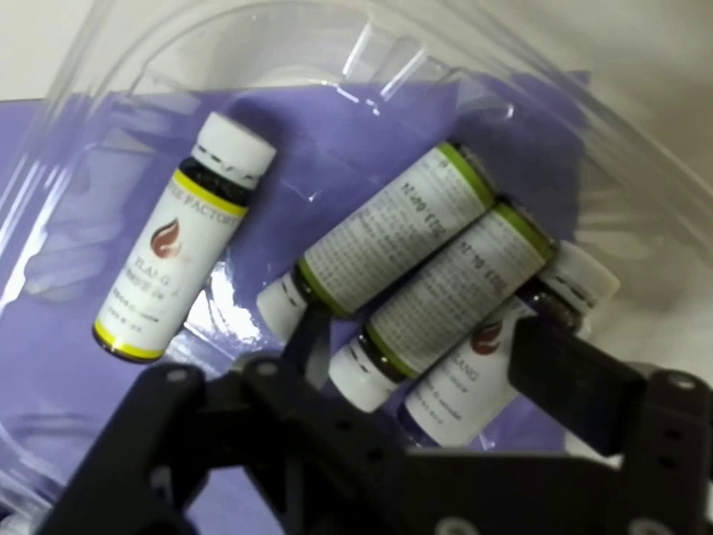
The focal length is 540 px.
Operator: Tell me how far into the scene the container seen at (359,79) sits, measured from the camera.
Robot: 168 millimetres
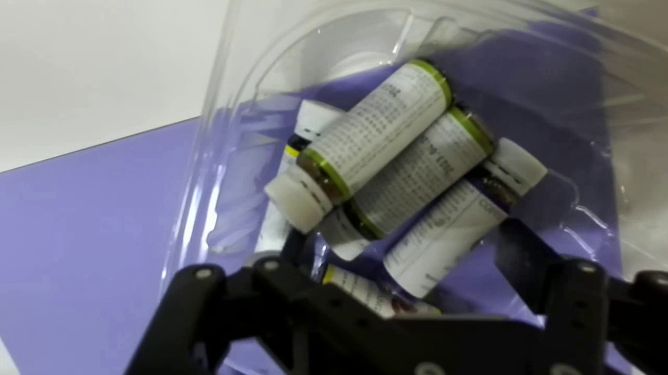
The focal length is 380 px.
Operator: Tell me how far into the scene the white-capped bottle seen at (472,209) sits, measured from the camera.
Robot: 146 millimetres
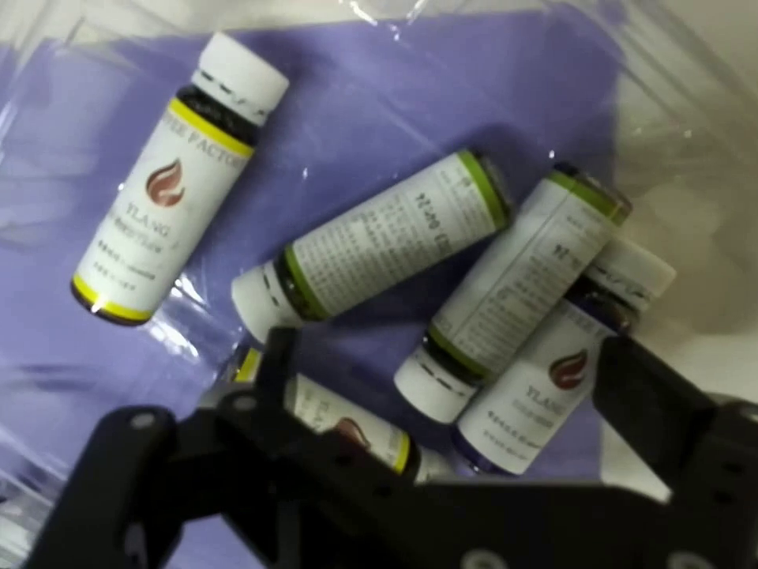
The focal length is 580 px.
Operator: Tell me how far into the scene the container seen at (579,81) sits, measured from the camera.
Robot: 165 millimetres
